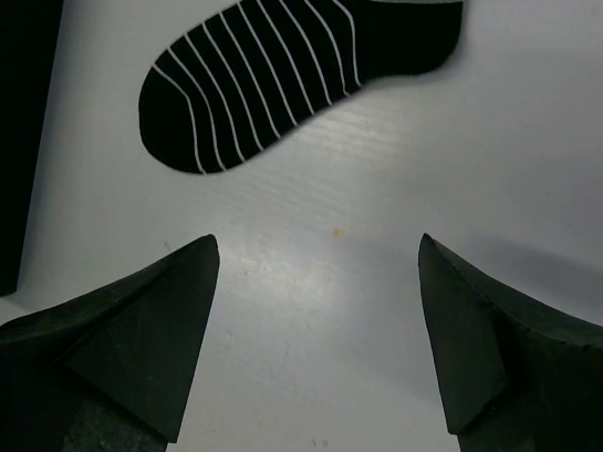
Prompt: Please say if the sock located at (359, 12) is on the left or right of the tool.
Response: right

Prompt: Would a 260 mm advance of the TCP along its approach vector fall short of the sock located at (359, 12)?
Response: nope

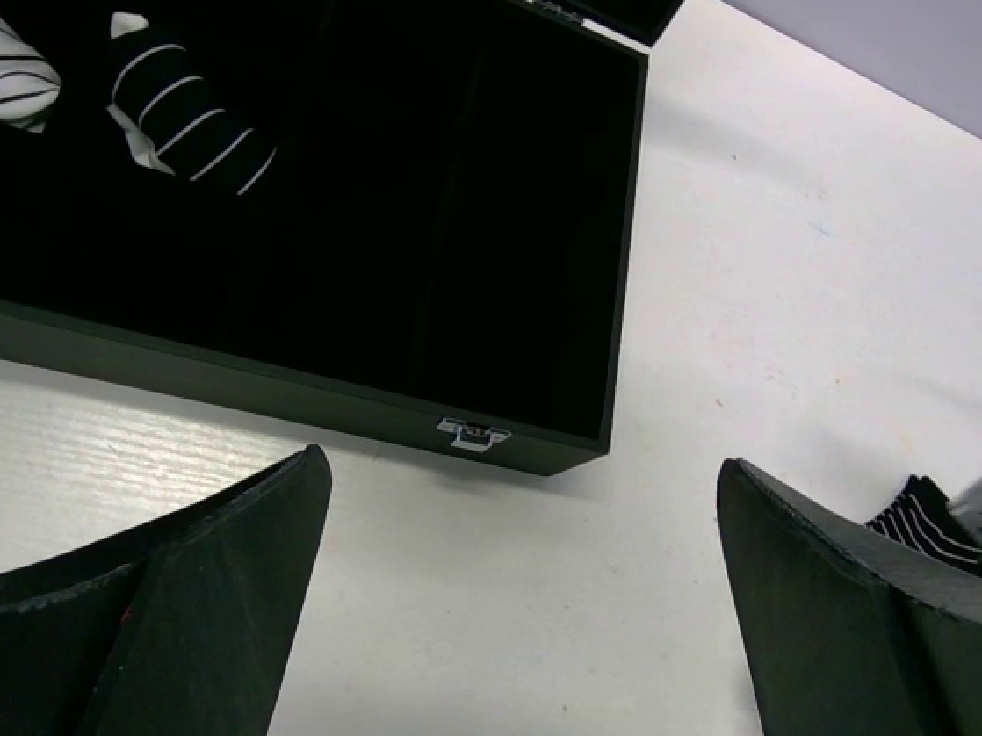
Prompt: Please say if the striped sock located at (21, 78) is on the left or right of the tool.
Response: left

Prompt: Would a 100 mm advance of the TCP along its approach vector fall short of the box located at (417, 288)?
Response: yep

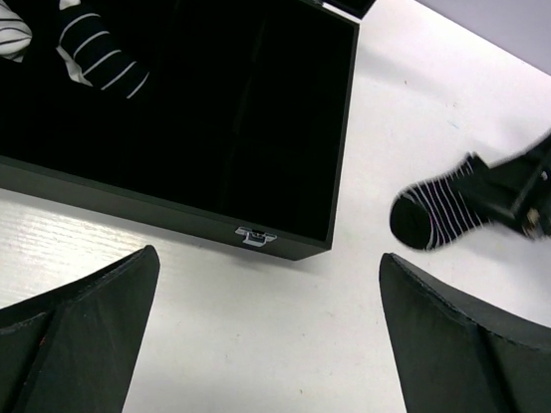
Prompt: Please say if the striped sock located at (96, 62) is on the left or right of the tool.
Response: left

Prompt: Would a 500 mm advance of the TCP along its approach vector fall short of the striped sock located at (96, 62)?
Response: nope

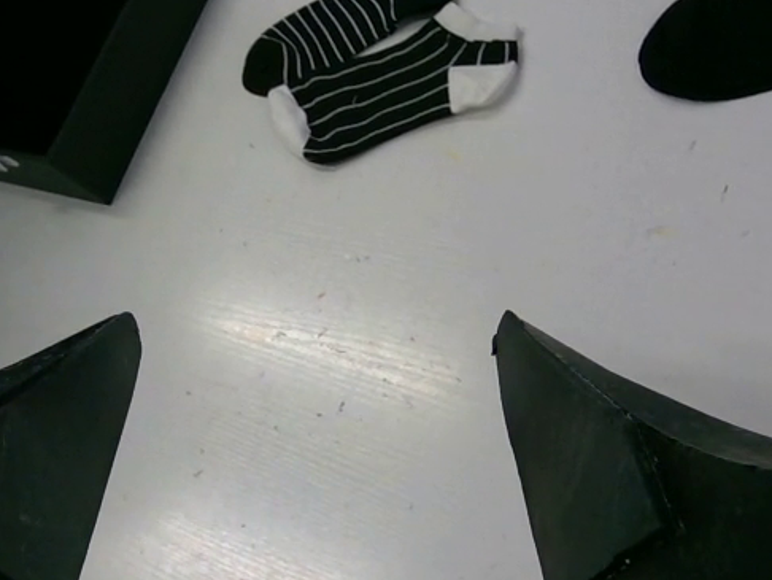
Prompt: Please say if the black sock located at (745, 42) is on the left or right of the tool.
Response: right

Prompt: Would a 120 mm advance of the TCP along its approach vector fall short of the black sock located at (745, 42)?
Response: yep

